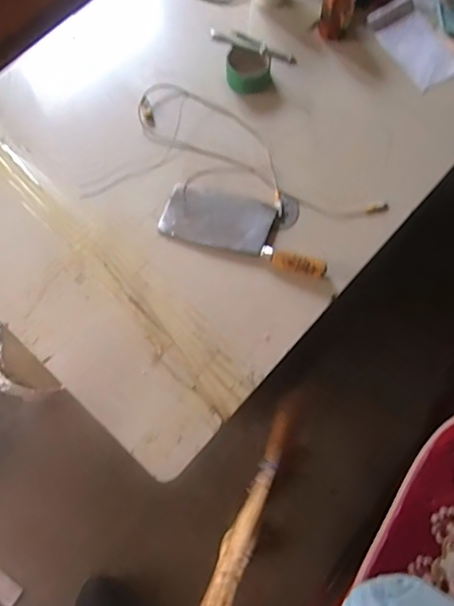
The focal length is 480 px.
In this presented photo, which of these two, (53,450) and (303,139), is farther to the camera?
(53,450)

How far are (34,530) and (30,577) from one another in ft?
0.31

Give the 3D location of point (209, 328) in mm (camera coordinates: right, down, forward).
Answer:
(-28, 42, 788)

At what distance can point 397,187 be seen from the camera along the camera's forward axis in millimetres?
849

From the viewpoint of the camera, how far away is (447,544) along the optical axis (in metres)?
0.79

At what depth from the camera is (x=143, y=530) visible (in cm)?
107.0

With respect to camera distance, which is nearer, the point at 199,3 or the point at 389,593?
the point at 389,593

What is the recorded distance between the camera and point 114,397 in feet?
2.50

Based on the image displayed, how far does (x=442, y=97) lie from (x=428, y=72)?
0.06 meters

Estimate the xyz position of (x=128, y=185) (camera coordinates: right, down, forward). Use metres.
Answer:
(-0.181, -0.214, 0.880)

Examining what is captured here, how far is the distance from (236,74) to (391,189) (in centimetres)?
36.4

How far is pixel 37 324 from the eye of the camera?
0.81 m

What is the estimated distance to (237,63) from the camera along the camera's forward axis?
0.91m

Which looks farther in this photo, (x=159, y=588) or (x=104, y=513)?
(x=104, y=513)

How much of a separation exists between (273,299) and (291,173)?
0.791ft

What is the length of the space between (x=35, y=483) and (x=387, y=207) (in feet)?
3.27

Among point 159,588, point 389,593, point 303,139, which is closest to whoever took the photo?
point 389,593

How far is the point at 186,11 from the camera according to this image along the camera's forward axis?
101.7 centimetres

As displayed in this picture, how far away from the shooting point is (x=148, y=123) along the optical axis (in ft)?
2.98

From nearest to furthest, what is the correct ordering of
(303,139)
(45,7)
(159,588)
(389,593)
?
(389,593) < (303,139) < (159,588) < (45,7)

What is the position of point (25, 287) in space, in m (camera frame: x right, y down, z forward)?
(-0.343, -0.027, 0.820)

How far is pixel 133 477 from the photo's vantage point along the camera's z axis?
1130 millimetres

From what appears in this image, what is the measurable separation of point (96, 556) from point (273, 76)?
1.07 metres
